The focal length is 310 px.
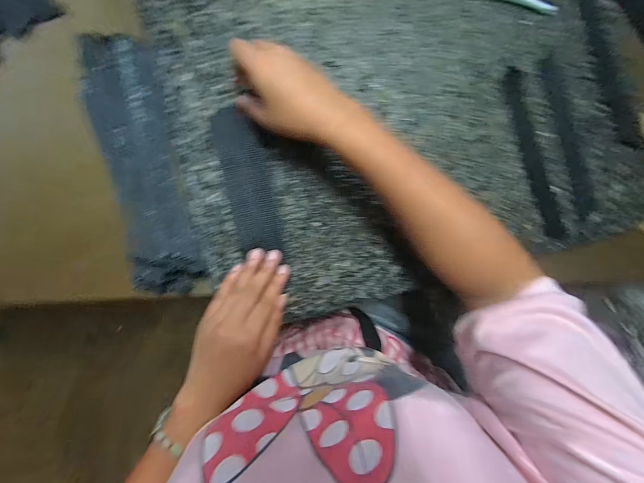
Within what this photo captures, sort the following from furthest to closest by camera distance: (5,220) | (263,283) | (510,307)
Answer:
(5,220), (263,283), (510,307)

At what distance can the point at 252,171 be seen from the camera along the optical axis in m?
0.33

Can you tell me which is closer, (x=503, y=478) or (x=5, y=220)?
(x=503, y=478)

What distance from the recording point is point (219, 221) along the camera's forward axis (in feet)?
1.07

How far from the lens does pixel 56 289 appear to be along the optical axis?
1.317ft

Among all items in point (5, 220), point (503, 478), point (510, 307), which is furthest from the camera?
point (5, 220)

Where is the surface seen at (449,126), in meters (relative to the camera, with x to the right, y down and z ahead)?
(0.152, -0.137, 0.366)

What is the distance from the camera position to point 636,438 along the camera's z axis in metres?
0.17

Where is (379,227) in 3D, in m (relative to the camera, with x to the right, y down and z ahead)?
(0.064, -0.016, 0.347)

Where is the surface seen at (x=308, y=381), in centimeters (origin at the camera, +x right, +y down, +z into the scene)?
(-1.5, 14.8, 32.6)

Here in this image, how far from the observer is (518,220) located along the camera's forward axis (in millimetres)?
370

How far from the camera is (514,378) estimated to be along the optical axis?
215mm

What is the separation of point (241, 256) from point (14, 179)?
282 mm

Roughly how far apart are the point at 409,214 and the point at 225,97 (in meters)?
0.23

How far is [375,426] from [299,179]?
0.24m

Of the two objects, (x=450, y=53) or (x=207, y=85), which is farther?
(x=450, y=53)

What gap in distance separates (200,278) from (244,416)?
14.0 cm

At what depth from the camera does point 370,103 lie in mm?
352

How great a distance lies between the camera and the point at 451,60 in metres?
0.37

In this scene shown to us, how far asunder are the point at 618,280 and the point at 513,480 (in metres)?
0.59

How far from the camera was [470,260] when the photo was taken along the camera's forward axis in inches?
10.75

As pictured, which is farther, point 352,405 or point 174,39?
point 174,39

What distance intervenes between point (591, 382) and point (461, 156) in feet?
0.84
